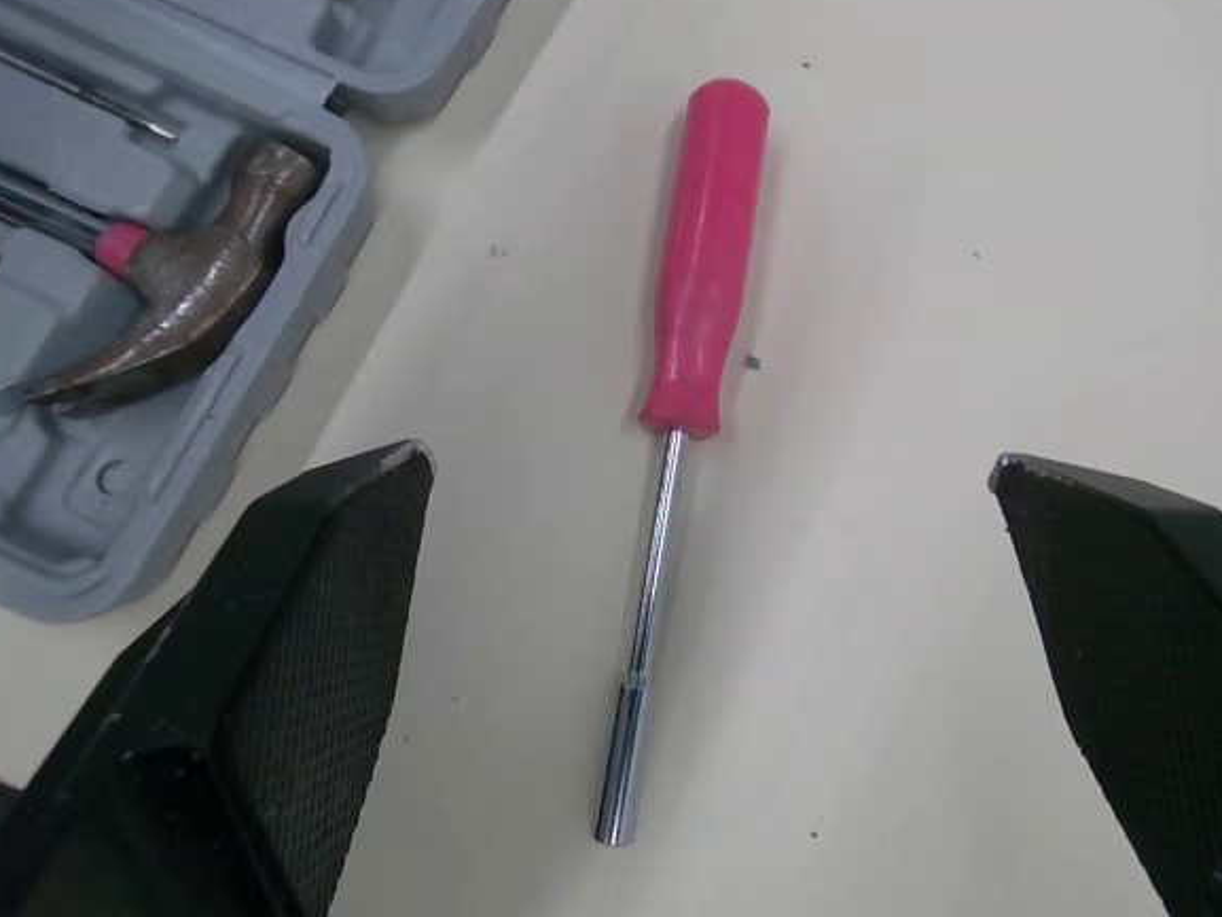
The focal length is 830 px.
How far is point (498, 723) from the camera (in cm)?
17.9
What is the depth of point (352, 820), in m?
0.075
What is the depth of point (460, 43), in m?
0.193
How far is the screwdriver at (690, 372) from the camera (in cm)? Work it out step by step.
Actual span ≈ 17.3 cm
Opposite edges: (626, 843), (730, 82)
Apparent span = √((730 − 626)² + (843 − 82)²) = 768 px
Depth = focal length × actual span / apparent span = 830 × 17.3 / 768 = 18.7 cm
